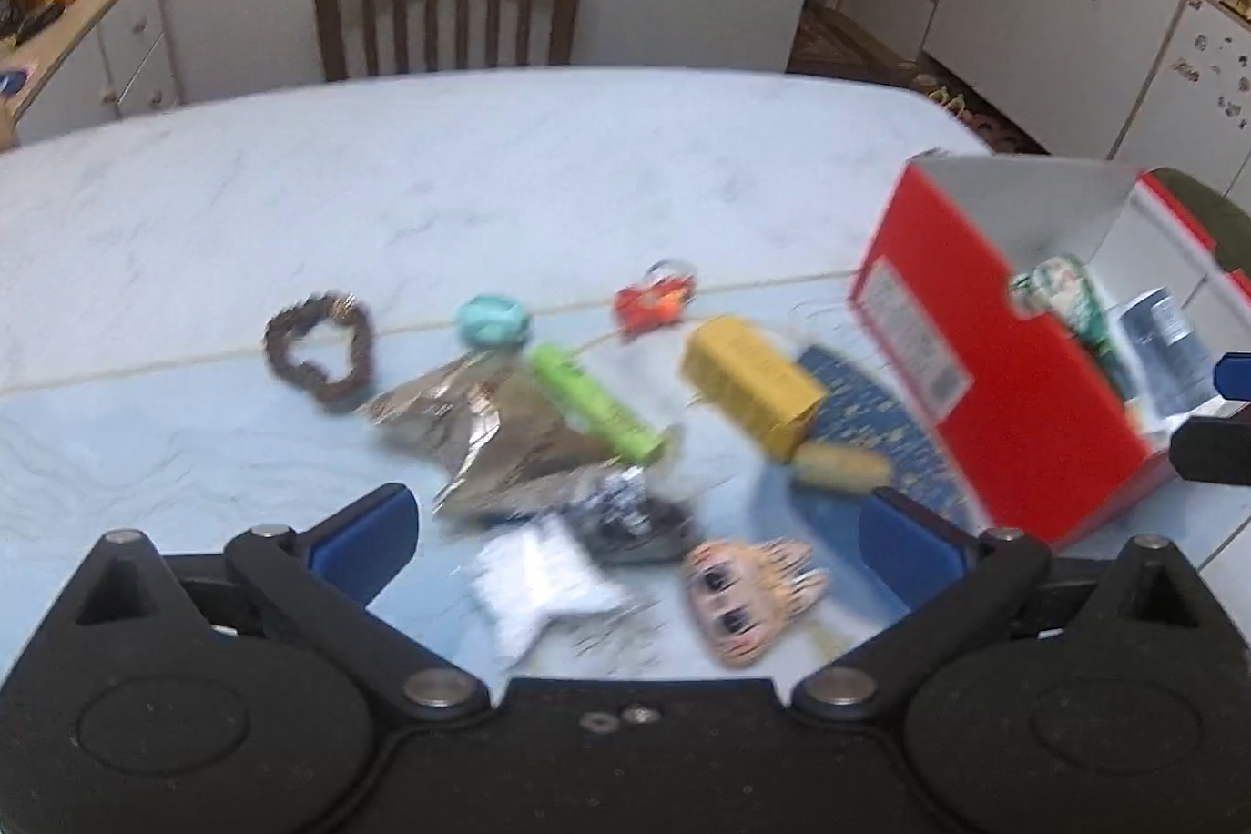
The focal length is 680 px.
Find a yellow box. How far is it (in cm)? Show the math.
Position in the image: (730, 359)
Edge pixels: (696, 331), (807, 430)
Size in pixels = √((807 − 696)² + (430 − 331)²) = 149 px
Physical size ≈ 7.4 cm
Depth = focal length × physical size ÷ size in pixels = 680 × 7.4 ÷ 149 = 33.8 cm
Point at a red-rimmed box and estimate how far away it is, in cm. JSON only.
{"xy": [1023, 412], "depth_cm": 29.2}
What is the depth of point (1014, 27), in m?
2.006
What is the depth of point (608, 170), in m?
0.487
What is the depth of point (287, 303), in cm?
35.7
